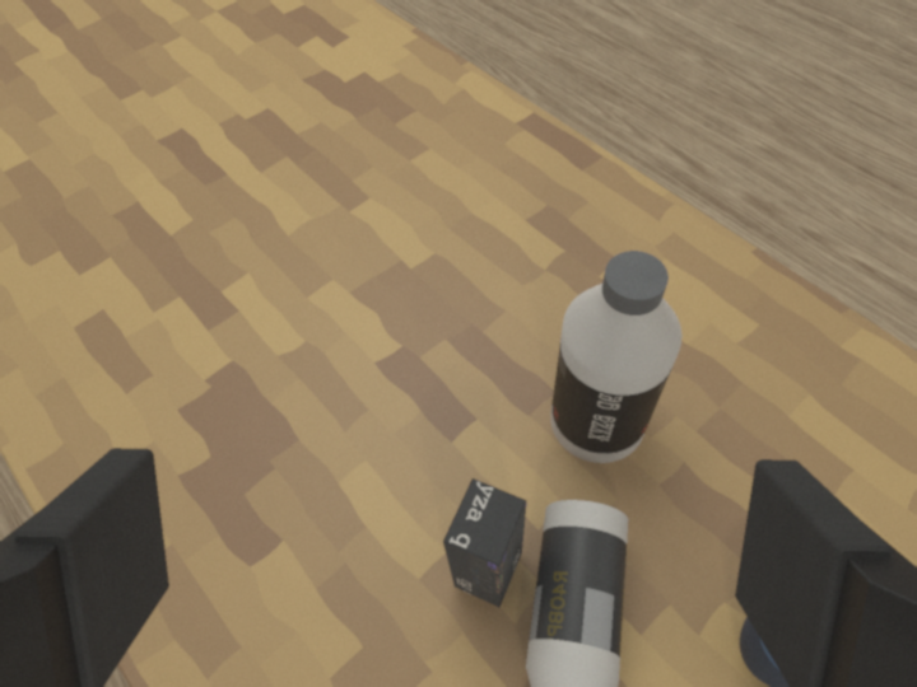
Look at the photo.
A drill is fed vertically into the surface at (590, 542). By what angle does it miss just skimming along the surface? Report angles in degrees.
86
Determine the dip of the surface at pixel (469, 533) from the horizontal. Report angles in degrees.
0
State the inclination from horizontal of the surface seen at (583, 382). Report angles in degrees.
90
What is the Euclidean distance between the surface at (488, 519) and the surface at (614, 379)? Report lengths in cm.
9.7
